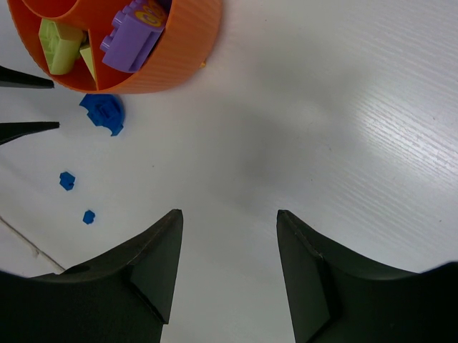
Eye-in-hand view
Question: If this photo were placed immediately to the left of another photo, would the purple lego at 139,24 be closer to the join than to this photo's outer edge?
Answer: No

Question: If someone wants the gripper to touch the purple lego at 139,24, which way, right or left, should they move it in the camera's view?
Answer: Left

